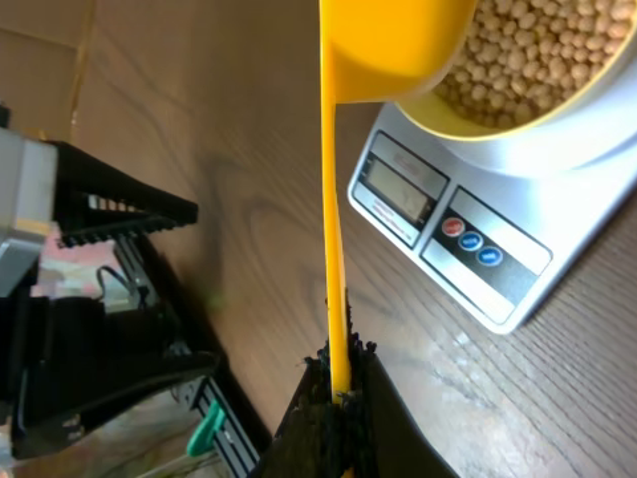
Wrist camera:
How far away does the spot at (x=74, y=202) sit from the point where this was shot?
Measured from the camera, the spot at (x=74, y=202) is 0.228 meters away.
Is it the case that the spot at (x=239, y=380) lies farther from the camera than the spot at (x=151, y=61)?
No.
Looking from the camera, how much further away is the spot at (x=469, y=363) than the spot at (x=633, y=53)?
Behind the spot at (x=633, y=53), at a greater camera distance, sits the spot at (x=469, y=363), by 0.099 meters.
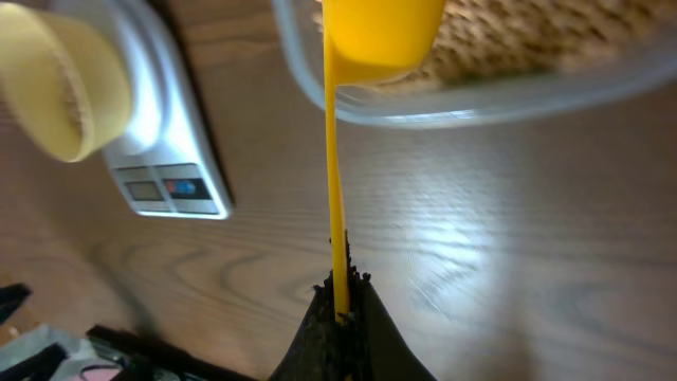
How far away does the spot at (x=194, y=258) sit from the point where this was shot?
Measured from the camera, the spot at (x=194, y=258) is 0.409 meters away.
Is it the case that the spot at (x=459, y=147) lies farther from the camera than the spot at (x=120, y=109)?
No.
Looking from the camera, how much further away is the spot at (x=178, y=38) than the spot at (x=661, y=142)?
Behind the spot at (x=661, y=142), at a greater camera distance, sits the spot at (x=178, y=38), by 0.119 meters.
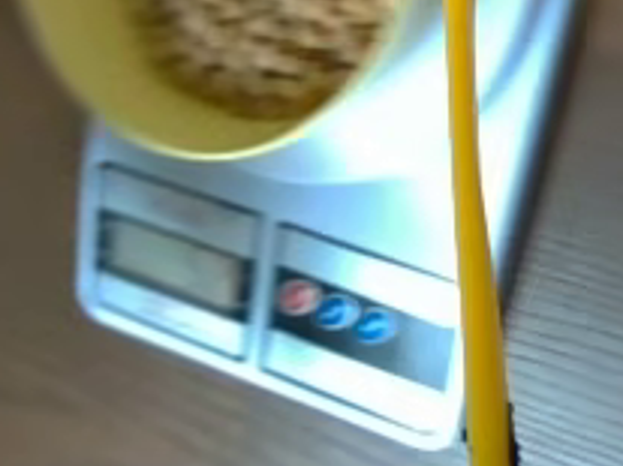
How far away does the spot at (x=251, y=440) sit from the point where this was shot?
Measured from the camera, the spot at (x=251, y=440) is 0.366 meters away.
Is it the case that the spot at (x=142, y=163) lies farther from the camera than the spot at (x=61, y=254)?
No.
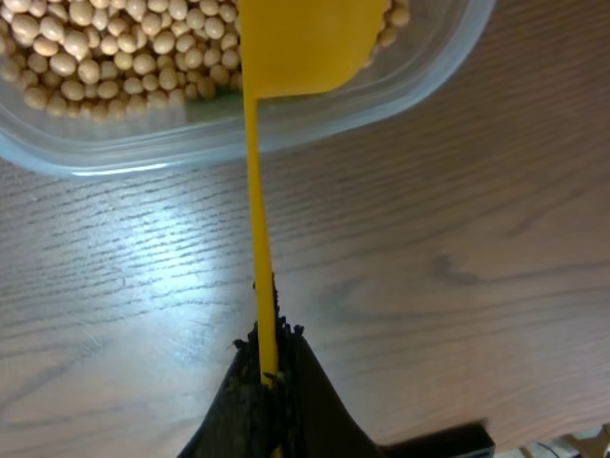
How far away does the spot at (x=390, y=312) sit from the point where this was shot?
Measured from the camera, the spot at (x=390, y=312) is 0.287 meters away.
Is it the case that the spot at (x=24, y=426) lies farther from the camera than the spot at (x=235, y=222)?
Yes.
